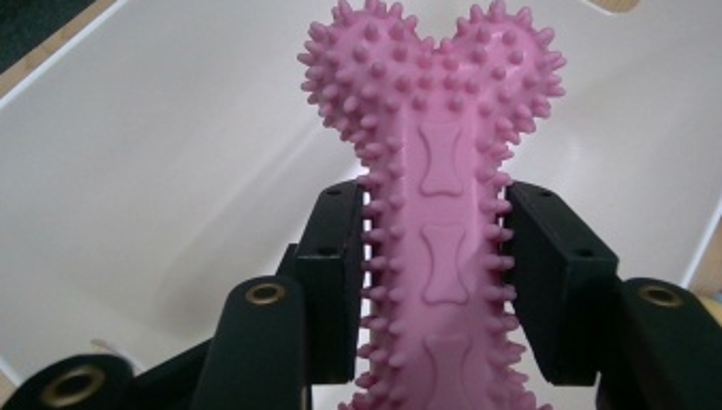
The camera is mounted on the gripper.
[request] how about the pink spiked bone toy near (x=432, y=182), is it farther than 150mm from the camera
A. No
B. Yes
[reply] A
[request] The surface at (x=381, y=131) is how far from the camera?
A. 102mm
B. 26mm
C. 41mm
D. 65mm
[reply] A
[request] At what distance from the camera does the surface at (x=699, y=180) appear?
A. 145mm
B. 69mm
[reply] A
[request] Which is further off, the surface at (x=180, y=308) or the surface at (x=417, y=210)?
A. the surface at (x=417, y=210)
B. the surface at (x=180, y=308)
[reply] B
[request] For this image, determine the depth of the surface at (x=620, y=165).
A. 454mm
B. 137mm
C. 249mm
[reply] C
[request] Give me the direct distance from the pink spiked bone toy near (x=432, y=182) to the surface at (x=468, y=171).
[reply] 8mm.
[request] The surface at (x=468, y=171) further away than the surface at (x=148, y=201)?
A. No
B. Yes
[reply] A
